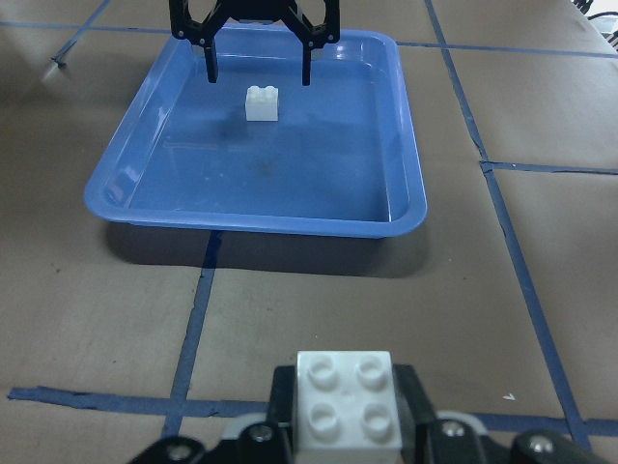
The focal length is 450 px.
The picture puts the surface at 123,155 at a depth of 0.381 meters.
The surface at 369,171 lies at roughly 0.419 meters from the camera.
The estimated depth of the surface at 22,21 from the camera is 0.607 meters.
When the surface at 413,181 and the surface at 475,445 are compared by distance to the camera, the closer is the surface at 475,445.
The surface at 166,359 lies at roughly 0.289 meters from the camera.
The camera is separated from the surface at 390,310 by 0.319 meters.
